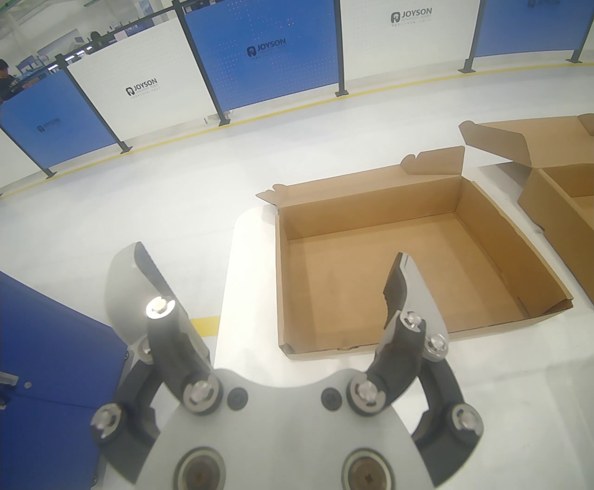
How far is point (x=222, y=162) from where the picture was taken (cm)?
about 219.9 cm
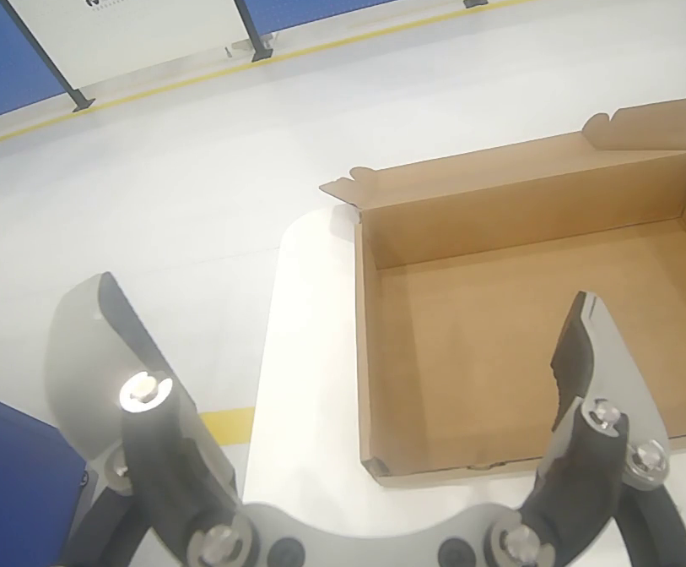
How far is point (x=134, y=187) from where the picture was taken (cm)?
about 219.3 cm
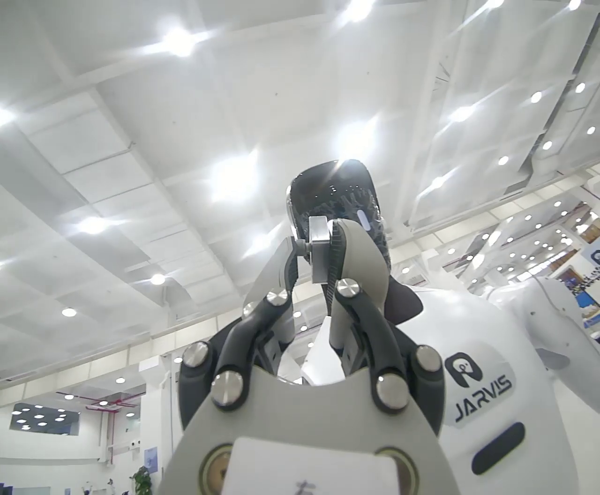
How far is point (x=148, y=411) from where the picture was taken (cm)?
about 463.0 cm
